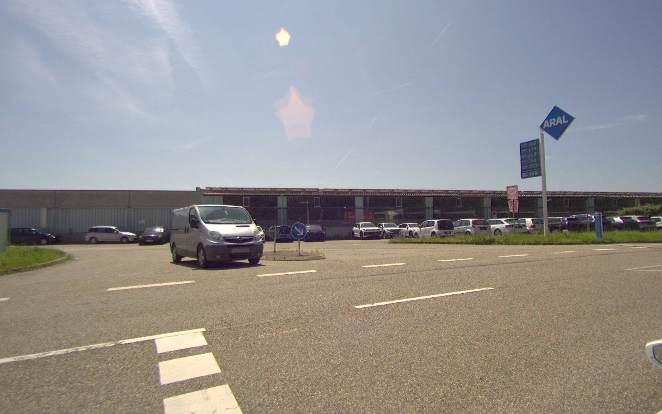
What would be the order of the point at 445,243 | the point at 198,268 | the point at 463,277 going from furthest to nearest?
the point at 445,243
the point at 198,268
the point at 463,277

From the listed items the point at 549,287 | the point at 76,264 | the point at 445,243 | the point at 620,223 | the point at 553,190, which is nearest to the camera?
the point at 549,287

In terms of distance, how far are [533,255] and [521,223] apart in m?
12.8

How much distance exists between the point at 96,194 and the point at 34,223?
5484 mm

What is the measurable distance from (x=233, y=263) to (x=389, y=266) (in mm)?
4867

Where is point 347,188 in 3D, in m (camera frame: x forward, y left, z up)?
(37.97, -1.49, 2.28)

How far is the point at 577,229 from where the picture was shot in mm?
21371

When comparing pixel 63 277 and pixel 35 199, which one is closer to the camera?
pixel 63 277

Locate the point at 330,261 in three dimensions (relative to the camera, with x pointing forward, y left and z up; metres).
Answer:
(10.71, 0.10, -1.57)

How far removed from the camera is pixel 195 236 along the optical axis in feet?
34.0

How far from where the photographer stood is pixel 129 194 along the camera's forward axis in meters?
32.0

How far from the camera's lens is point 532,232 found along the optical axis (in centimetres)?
2220

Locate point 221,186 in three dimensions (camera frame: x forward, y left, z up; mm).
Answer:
(34462, 11330, 2280)

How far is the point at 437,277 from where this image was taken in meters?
7.82

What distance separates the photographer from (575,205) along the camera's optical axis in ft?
143

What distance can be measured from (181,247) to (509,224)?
20.9 meters

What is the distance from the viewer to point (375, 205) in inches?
1473

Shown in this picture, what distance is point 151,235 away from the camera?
27.5m

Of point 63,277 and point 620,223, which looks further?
point 620,223

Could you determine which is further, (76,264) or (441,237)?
(441,237)

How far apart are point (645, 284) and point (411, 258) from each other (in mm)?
5780

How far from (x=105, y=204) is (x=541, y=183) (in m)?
35.7

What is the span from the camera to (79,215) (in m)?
31.1
